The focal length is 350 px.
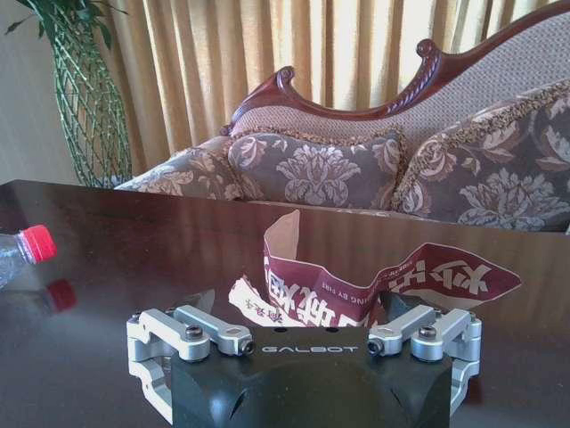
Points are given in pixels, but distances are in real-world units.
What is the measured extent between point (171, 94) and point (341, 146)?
58.00 inches

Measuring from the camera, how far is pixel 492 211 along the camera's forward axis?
3.674 ft

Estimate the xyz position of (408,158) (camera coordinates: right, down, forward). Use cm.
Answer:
(47.1, -21.5, 129.1)

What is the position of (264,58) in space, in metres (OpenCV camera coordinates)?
(-0.096, -0.930, 2.047)

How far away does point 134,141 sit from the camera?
2.553m

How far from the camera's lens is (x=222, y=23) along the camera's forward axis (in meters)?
2.031

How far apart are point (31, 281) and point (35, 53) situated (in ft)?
8.639

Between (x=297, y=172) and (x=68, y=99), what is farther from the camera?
(x=68, y=99)

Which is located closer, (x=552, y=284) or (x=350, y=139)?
(x=552, y=284)

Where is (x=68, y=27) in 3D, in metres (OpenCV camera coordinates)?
(-0.974, -0.864, 1.578)

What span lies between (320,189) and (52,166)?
2105 mm

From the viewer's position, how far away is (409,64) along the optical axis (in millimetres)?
1795

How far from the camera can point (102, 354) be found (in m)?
0.233

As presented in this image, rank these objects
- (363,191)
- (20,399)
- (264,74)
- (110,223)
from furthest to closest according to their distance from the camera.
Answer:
(264,74)
(363,191)
(110,223)
(20,399)

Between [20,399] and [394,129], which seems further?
[394,129]

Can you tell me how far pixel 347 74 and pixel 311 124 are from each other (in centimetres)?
61.5

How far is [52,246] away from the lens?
316 millimetres

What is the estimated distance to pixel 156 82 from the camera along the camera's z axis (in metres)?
2.325

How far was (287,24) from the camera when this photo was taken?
1.911 m

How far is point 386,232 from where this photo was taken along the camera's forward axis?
356 mm

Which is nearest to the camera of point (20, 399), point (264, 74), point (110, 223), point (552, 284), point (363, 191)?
point (20, 399)

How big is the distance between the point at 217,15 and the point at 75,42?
0.803m

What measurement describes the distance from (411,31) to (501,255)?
1.771 metres
